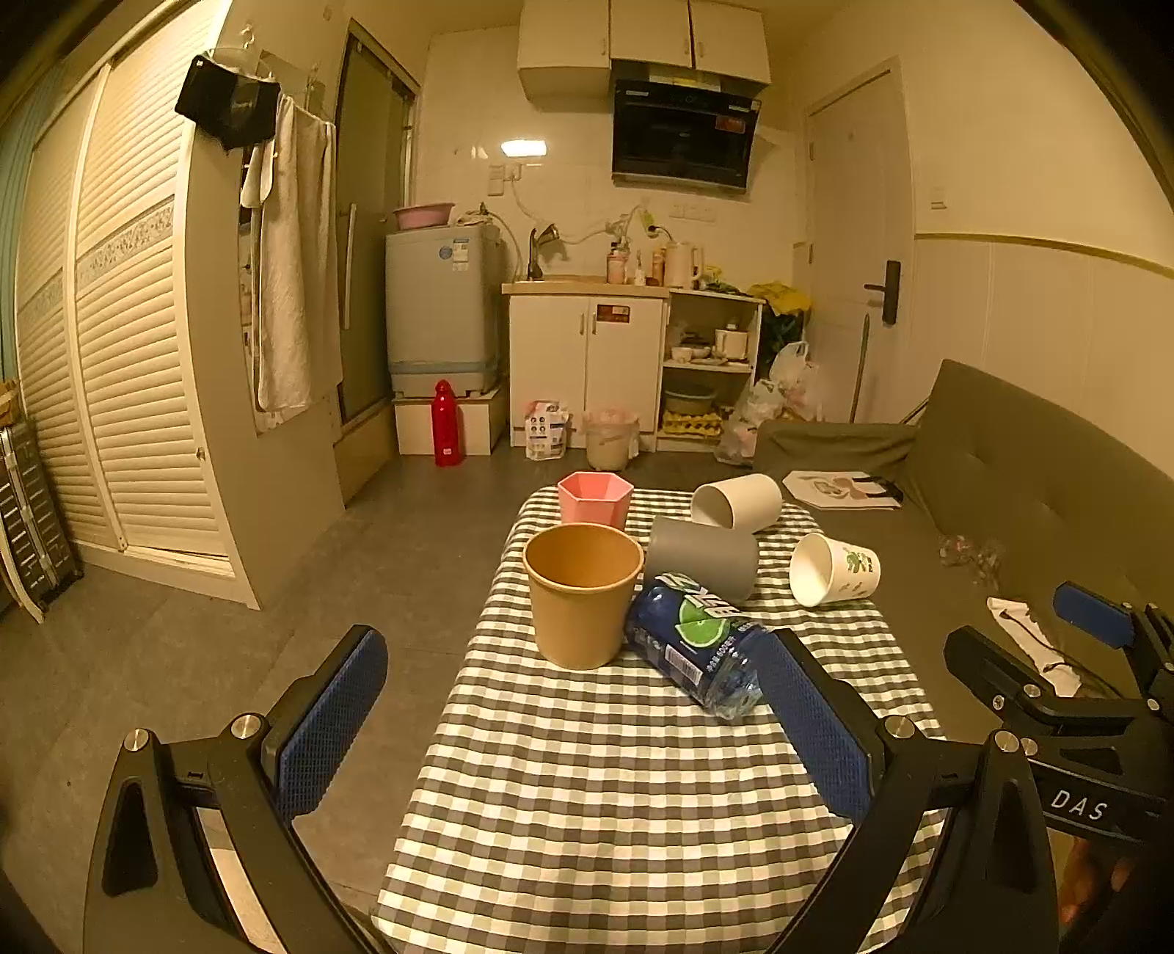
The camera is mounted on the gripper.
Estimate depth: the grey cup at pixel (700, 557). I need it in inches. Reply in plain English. In this image, the depth of the grey cup at pixel (700, 557) is roughly 15.2in.
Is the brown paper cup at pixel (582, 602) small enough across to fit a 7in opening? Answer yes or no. yes
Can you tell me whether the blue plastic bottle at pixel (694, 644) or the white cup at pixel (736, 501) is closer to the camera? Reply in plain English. Depth-wise, of the blue plastic bottle at pixel (694, 644) and the white cup at pixel (736, 501), the nearer is the blue plastic bottle.
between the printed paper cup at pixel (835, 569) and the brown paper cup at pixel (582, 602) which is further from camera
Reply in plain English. Looking at the printed paper cup at pixel (835, 569) and the brown paper cup at pixel (582, 602), the one further back is the printed paper cup.
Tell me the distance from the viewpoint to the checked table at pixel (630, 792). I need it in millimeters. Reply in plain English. The range from the camera to the checked table at pixel (630, 792) is 237mm.
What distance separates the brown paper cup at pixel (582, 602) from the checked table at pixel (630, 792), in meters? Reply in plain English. In the real scene, the brown paper cup at pixel (582, 602) and the checked table at pixel (630, 792) are separated by 0.131m, point to point.
